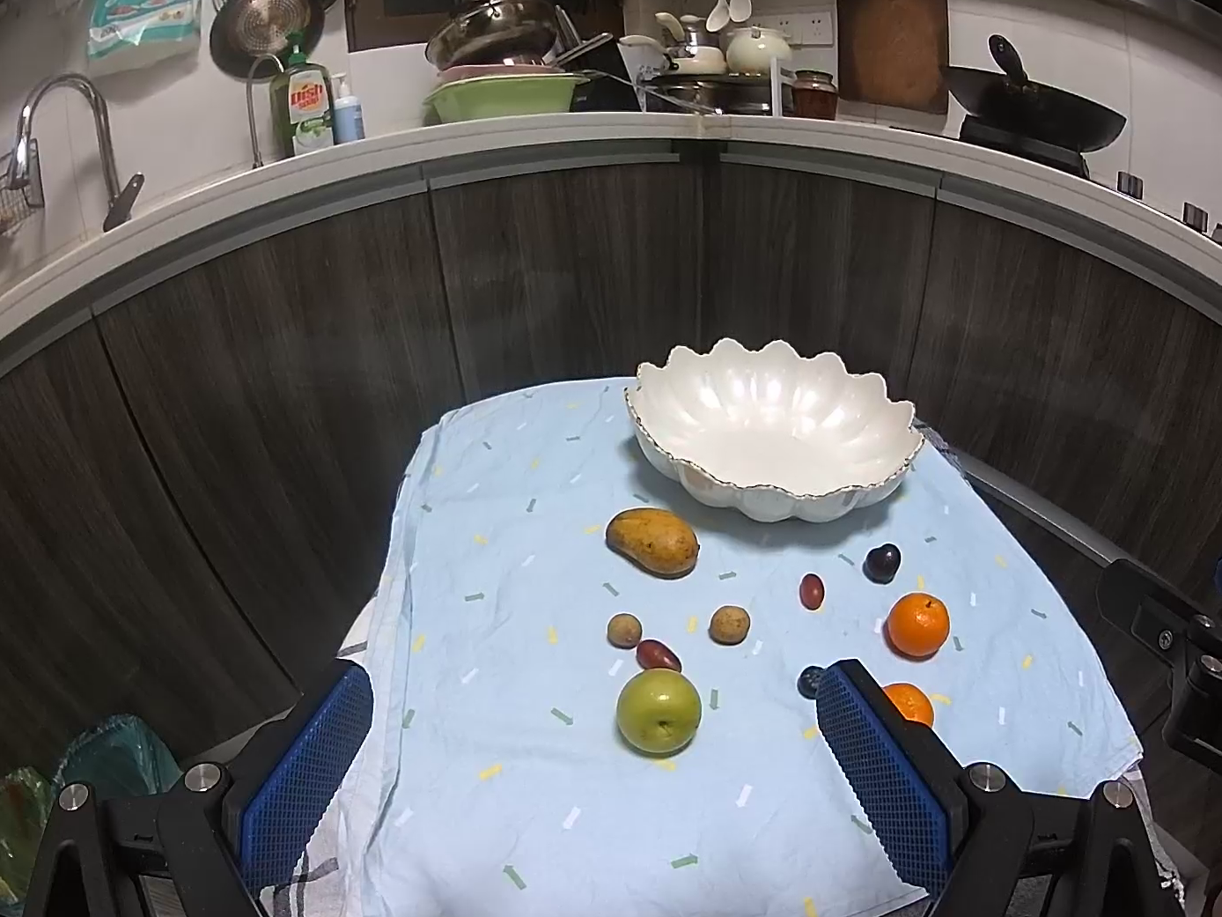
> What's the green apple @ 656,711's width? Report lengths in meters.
0.046 m
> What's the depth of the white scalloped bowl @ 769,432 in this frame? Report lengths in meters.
0.545 m
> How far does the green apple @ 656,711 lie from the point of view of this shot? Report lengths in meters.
0.269 m
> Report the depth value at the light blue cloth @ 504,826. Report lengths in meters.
0.255 m
